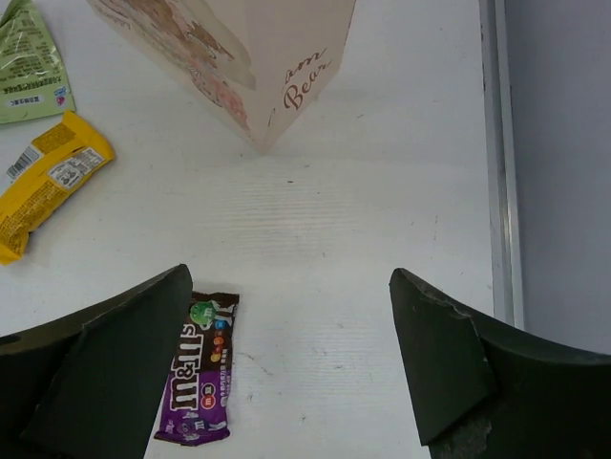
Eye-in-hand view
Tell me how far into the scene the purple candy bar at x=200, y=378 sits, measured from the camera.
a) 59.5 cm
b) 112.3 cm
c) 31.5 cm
c
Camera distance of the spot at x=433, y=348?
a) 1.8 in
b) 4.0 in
b
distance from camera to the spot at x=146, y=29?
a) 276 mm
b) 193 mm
a
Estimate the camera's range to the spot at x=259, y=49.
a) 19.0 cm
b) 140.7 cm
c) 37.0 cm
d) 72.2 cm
a
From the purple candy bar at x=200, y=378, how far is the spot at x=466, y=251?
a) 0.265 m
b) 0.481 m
a
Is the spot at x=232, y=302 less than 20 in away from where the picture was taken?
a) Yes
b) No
a
